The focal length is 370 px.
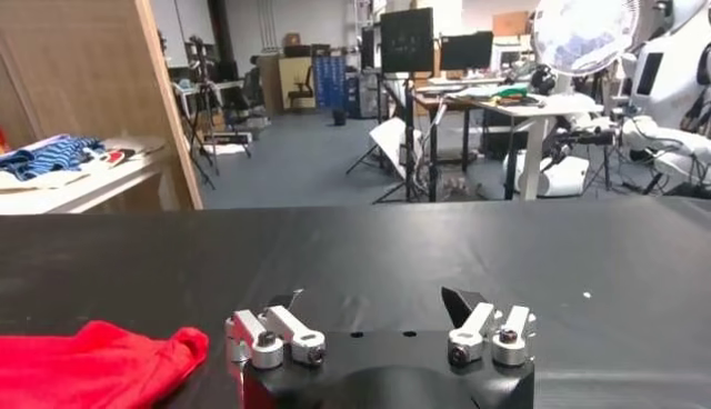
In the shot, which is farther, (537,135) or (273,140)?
(273,140)

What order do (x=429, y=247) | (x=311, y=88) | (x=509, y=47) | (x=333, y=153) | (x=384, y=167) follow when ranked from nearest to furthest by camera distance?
(x=429, y=247) → (x=384, y=167) → (x=333, y=153) → (x=509, y=47) → (x=311, y=88)

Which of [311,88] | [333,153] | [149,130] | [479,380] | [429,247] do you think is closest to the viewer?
[479,380]

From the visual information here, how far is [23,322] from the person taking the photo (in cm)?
38.4

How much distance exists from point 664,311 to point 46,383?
0.517m

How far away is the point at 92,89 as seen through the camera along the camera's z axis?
1.331m

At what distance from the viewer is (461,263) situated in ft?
1.416

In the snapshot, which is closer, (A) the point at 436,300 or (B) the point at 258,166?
(A) the point at 436,300

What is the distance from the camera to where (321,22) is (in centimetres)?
671.8

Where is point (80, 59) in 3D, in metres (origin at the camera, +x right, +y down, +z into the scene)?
(-0.990, -0.538, 1.290)

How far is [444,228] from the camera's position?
518mm

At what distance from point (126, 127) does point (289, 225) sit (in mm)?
1201

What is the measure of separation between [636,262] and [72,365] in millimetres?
552

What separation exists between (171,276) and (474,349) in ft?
1.351

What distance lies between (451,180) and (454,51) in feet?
5.052

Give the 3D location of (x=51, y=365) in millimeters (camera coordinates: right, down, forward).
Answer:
(-236, 119, 279)

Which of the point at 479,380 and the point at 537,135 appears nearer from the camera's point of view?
the point at 479,380

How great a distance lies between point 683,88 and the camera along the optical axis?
1.384 m

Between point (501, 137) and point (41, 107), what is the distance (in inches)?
137.54

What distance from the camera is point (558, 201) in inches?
22.45

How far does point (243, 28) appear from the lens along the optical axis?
6616 mm

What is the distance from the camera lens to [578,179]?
249.6 cm

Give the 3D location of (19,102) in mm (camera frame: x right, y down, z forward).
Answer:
(-1215, -386, 1301)
